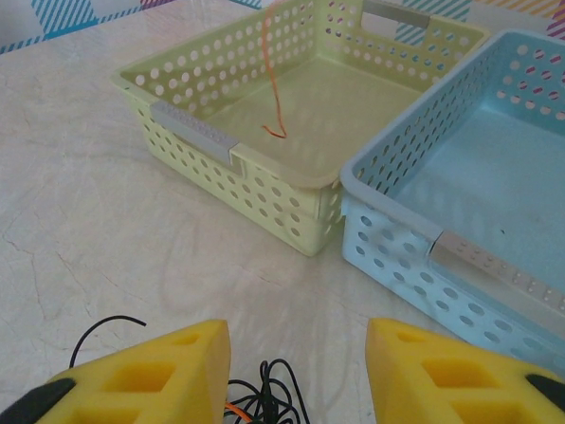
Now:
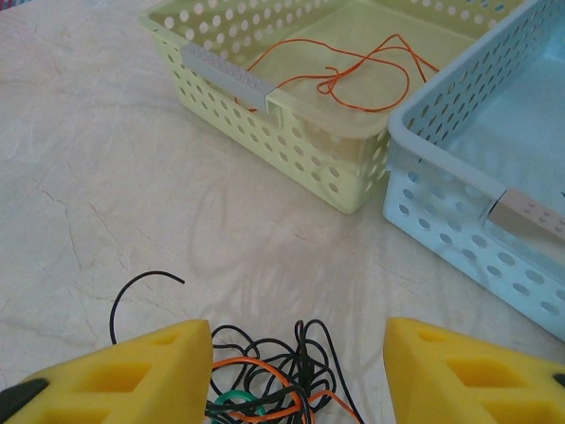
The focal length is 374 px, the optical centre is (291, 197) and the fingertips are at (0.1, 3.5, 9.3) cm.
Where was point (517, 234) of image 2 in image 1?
[455, 271]
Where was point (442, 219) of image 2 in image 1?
[393, 259]
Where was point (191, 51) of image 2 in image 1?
[161, 108]
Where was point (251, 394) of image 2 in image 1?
out of view
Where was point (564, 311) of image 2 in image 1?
[504, 339]
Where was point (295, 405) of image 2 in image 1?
out of view
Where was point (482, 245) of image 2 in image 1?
[430, 281]
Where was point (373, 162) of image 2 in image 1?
[331, 207]
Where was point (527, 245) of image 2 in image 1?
[465, 280]
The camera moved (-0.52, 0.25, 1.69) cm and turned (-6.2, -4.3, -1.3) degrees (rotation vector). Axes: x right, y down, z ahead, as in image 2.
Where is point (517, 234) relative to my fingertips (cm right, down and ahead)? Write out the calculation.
Same point in image 1: (455, 271)
Lens distortion: small
Corrected for the turn = (455, 271) rotated by (6.2, 4.3, 1.3) degrees = (485, 236)
Shift in x = 485 - 517 = -32 px
Pixels from centre = 485 - 291 = 194 px
Depth = (focal length × move right - pixels from centre × move ahead) / shift = (374 × (-0.52) - 194 × 1.69) / (-32) = (-194.48 - 327.86) / (-32) = -522.34 / (-32) = 16.3 cm
Right of the camera ≈ 10.0 cm
Down from the camera ≈ 1.6 cm
Offset = (right, down, depth) - fingertips = (10.0, 1.6, 16.3) - (0.1, 3.5, 9.3) = (9.9, -1.9, 7.0) cm
Is that point where the fingertips would close? no
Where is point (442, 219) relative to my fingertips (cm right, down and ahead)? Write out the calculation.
Same point in image 1: (393, 259)
Lens distortion: small
Corrected for the turn = (393, 259) rotated by (6.2, 4.3, 1.3) degrees = (421, 222)
Shift in x = 421 - 442 = -21 px
Pixels from centre = 421 - 291 = 130 px
Depth = (focal length × move right - pixels from centre × move ahead) / shift = (374 × (-0.52) - 130 × 1.69) / (-21) = (-194.48 - 219.7) / (-21) = -414.18 / (-21) = 19.7 cm
Right of the camera = (x - centre x) × depth / focal length = (442 - 291) × 19.7 / 374 = 8.0 cm
Down from the camera = (y - centre y) × depth / focal length = (219 - 197) × 19.7 / 374 = 1.2 cm
Offset = (right, down, depth) - fingertips = (8.0, 1.2, 19.7) - (0.1, 3.5, 9.3) = (7.9, -2.3, 10.4) cm
Is that point where the fingertips would close? no
